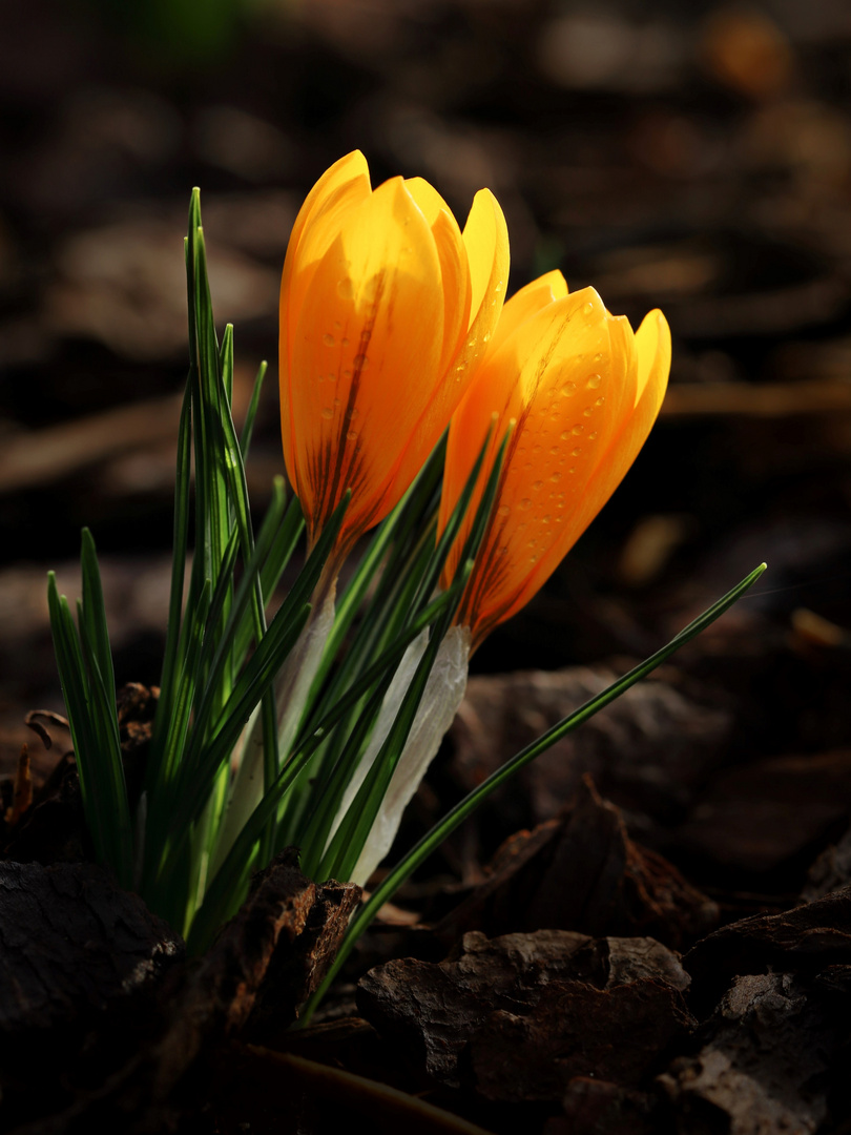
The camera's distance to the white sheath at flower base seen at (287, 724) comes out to 12.1 cm.
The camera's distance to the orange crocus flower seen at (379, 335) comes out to 10.5 cm.
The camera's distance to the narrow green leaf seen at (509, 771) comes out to 11.4 cm.
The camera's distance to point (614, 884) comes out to 13.9 cm.
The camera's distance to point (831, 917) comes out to 12.1 cm.
